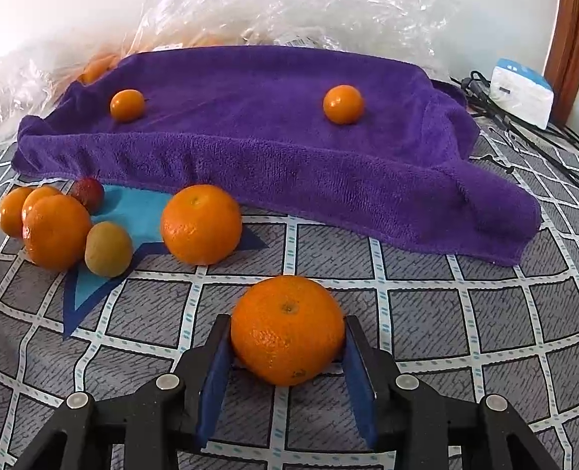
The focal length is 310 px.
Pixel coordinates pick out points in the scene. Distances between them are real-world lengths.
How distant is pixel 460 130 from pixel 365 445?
20.2 cm

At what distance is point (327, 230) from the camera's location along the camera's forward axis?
160 millimetres

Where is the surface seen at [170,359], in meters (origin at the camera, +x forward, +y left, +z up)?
(0.112, 0.048, -0.050)

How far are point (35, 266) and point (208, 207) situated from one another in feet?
0.399

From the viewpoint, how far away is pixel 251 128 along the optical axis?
0.222m

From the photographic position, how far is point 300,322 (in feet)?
0.327

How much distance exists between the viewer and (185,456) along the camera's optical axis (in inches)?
3.38

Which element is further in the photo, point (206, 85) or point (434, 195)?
point (206, 85)

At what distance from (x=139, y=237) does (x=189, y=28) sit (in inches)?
13.66

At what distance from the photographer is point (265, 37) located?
310 millimetres

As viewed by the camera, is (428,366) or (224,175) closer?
(428,366)

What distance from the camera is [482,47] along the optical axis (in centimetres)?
36.4

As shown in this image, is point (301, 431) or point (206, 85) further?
point (206, 85)

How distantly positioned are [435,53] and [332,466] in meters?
0.437

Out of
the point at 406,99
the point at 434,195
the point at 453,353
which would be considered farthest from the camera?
the point at 406,99

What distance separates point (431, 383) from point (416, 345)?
1.8 centimetres

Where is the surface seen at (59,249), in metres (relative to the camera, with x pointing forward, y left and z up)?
(0.124, 0.116, -0.006)

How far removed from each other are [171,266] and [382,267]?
104mm

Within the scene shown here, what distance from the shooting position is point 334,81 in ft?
0.929

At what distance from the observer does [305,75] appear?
289mm

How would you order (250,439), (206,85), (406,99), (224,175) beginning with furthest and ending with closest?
(206,85)
(406,99)
(224,175)
(250,439)

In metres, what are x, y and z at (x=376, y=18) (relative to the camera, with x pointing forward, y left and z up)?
(0.313, -0.112, 0.278)

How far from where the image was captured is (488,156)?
21.0cm
